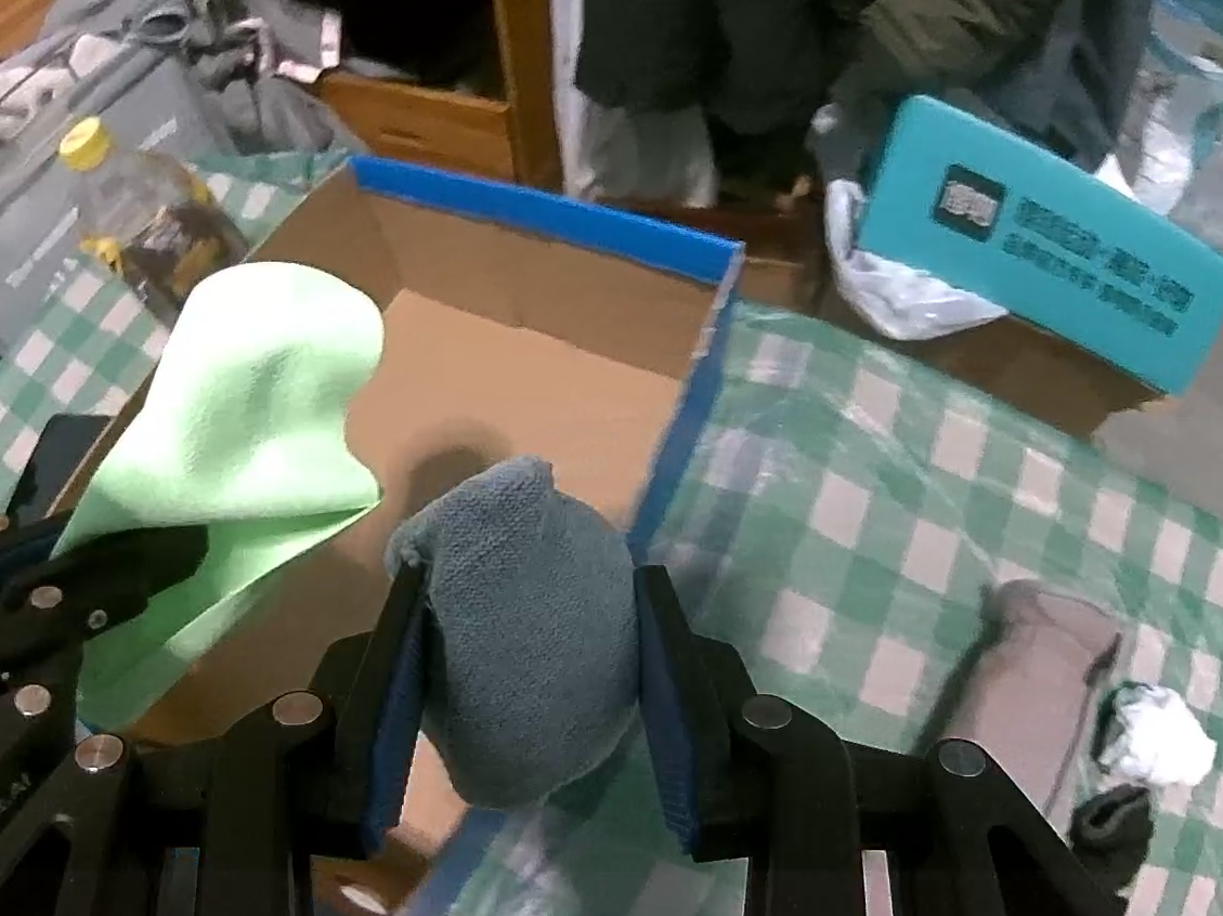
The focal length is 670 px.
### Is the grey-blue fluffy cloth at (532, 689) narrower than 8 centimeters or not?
yes

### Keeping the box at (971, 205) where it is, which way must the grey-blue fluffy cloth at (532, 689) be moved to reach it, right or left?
right

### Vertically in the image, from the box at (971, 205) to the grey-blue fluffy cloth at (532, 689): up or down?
down

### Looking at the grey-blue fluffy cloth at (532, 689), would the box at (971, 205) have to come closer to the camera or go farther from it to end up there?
closer

